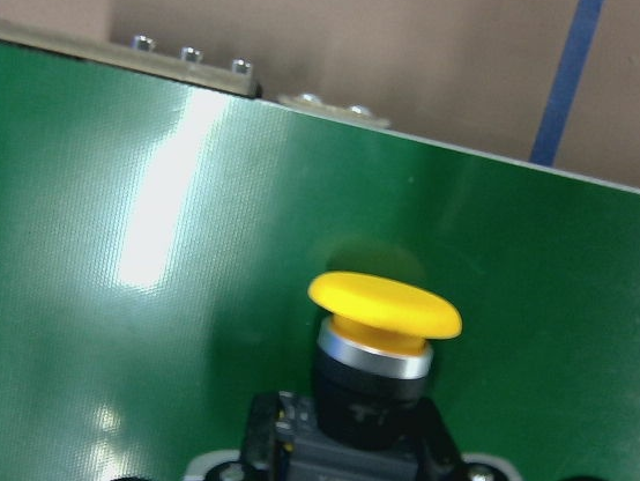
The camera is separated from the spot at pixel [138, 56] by 14 centimeters.
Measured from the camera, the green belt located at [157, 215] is 15 centimeters away.
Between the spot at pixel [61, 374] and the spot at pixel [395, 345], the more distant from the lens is the spot at pixel [61, 374].
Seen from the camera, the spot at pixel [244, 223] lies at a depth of 15 centimeters.
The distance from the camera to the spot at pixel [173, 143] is 15 centimeters.
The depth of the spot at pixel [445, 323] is 14 centimeters.
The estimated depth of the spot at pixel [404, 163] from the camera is 15 centimeters.
